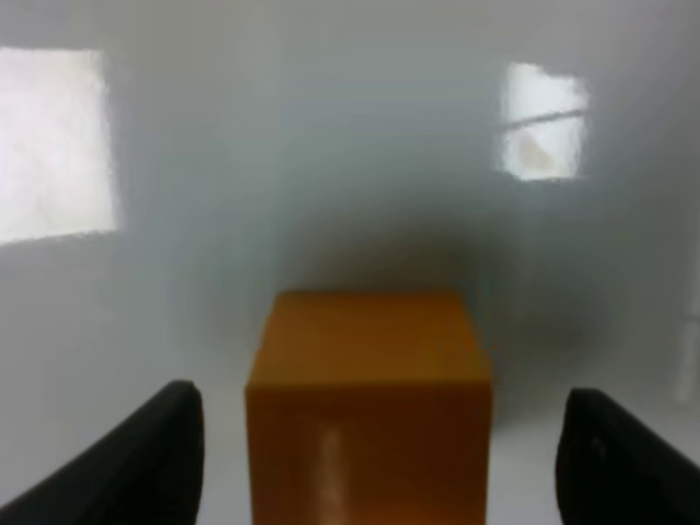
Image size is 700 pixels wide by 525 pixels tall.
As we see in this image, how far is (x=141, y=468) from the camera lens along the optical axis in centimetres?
9.5

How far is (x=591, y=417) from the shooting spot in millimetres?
108

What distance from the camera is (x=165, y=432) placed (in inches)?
4.08

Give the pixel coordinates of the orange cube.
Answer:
(369, 406)

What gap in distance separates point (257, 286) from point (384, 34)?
0.058 metres

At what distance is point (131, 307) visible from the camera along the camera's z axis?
144mm

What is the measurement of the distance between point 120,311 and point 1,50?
0.183 feet

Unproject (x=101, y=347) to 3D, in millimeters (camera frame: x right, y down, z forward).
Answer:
(-56, 18, 146)

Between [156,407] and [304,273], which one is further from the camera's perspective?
[304,273]

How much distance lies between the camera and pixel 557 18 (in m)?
0.126

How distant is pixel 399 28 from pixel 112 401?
0.101 m

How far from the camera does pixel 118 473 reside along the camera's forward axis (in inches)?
3.53

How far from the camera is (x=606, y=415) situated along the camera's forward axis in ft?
0.350

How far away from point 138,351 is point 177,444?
0.043m

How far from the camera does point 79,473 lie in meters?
0.089

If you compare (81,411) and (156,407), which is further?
(81,411)

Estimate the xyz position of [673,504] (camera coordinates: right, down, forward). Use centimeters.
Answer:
(4.0, 3.0, 8.4)
